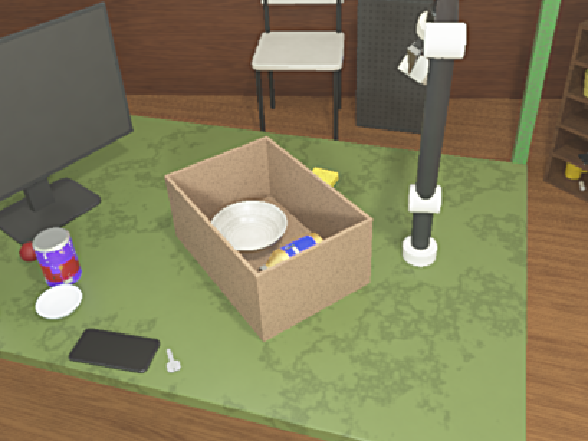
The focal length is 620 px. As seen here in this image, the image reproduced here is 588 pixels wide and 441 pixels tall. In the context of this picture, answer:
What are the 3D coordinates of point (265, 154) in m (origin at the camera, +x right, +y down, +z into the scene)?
(-0.067, -0.156, 1.453)

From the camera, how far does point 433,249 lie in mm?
1313

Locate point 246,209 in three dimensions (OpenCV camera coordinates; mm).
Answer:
(-110, -27, 1450)

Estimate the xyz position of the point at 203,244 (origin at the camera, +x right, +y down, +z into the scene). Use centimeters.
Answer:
(-18.5, 4.9, 127.8)

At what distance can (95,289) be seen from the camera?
1.32 meters

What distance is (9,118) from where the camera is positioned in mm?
1348

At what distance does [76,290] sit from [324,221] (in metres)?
0.53

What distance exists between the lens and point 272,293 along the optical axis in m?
1.13

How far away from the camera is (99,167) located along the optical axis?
167.0cm

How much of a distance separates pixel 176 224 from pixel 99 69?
43.0 centimetres

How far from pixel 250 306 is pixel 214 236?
0.15 metres

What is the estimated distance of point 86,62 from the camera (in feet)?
4.72

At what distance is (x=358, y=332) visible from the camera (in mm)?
1196

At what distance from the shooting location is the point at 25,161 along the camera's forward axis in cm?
142.2

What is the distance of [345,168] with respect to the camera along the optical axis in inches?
63.59

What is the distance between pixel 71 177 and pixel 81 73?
317mm

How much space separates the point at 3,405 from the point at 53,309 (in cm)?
103.4
